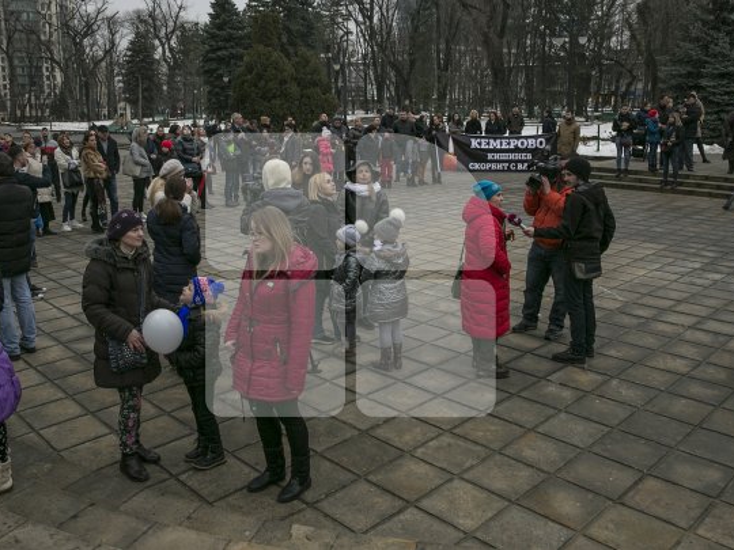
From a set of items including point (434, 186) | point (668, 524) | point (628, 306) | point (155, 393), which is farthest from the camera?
point (434, 186)

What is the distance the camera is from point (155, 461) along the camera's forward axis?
14.9 feet

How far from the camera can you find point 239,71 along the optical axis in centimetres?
3492

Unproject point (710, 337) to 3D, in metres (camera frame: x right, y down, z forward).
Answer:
(3.41, 0.62, 7.07)

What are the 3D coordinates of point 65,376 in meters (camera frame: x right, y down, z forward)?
(-2.64, 0.89, 6.09)

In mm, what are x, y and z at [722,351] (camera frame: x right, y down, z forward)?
(3345, 717, 6694)

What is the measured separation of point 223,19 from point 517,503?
4962 cm

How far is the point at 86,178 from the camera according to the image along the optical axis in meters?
12.5

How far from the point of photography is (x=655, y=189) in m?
17.2

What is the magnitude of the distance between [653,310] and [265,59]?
29.5m

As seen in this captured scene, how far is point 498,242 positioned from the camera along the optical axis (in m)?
5.92

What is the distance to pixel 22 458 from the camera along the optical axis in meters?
4.60

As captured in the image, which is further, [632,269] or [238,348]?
[632,269]

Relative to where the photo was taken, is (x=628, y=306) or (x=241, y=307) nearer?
(x=241, y=307)

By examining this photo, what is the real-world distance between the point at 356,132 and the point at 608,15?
3318 centimetres

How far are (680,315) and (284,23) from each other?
4760 centimetres

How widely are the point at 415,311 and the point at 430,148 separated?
38.9 ft

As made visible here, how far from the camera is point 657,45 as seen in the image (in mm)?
40051

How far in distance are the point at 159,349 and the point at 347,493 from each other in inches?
55.5

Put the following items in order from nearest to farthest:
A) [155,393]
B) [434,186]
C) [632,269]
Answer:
[155,393] → [632,269] → [434,186]

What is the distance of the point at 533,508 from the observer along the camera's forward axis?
4.08 metres

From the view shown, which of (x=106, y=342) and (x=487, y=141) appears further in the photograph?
(x=487, y=141)

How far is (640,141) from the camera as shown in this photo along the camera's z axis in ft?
66.6
